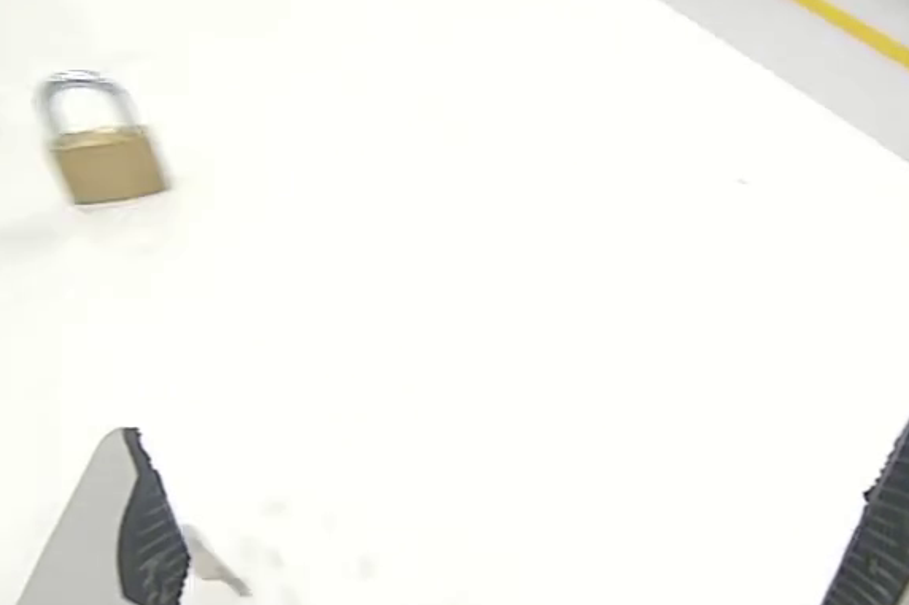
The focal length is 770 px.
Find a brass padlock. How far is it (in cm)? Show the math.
Position in the image: (105, 165)
Edge pixels: (51, 150), (140, 122)
Size in the image = √((140 − 51)² + (150 − 122)²) = 93 px
Real size ≈ 4.2 cm
Depth = focal length × real size / size in the image = 770 × 4.2 / 93 = 34.8 cm
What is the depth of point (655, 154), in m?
0.393
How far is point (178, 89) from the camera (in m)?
0.415
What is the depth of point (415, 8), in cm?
47.1
